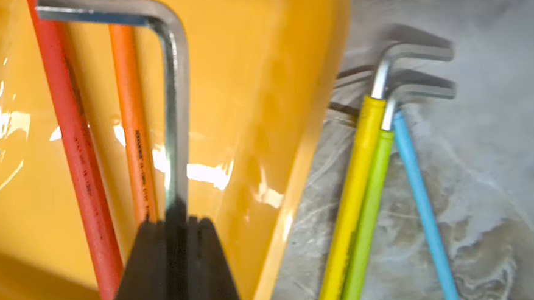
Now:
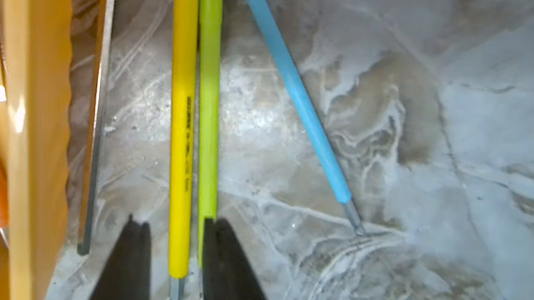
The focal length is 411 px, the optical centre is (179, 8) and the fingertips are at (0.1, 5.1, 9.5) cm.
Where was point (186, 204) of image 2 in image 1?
out of view
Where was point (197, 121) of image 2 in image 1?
[354, 249]
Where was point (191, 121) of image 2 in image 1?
[351, 249]
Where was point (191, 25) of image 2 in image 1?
[363, 177]
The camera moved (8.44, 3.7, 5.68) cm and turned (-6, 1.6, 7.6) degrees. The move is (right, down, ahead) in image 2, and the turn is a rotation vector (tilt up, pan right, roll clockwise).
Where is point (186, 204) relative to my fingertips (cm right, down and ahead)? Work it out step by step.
Same point in image 1: out of view, so can't triangulate
Depth by eye: about 16.1 cm
Right of the camera: about 0.3 cm
Down from the camera: about 7.2 cm
From the fingertips = (right, down, depth) - fingertips = (0.3, 7.2, 16.1) - (0.1, 5.1, 9.5) = (0.2, 2.1, 6.6) cm
Between the fingers? no
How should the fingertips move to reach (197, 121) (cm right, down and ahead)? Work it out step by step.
Same point in image 1: (354, 249)
Lens distortion: small
Without the rotation = (354, 249) rotated by (6, -1.6, -7.6) degrees = (358, 170)
Parallax in x = 358 - 197 = 161 px
Pixels from centre = 358 - 179 = 179 px
Depth = (focal length * move right - pixels from centre * move ahead) / parallax = (411 * 8.44 - 179 * 5.68) / 161 = (3468.84 - 1016.72) / 161 = 2452.12 / 161 = 15.2 cm
Right of the camera: about 0.7 cm
Down from the camera: about 3.9 cm
From the fingertips = (right, down, depth) - fingertips = (0.7, 3.9, 15.2) - (0.1, 5.1, 9.5) = (0.6, -1.2, 5.7) cm
Between the fingers? no
